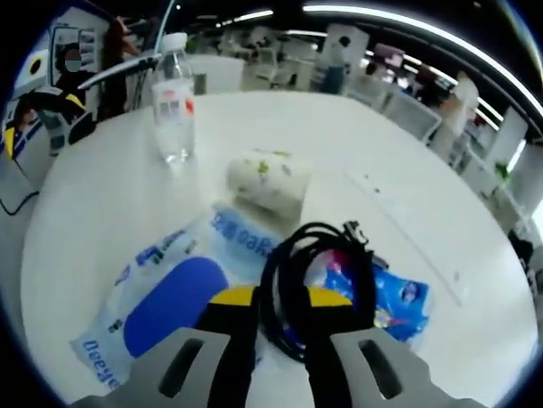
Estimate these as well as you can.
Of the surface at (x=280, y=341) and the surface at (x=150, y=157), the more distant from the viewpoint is the surface at (x=150, y=157).
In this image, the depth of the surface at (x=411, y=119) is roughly 1004 millimeters.
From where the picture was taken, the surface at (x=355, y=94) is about 2202 millimeters away.
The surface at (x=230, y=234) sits 163 millimeters from the camera.
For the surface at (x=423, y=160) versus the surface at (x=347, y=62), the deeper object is the surface at (x=347, y=62).
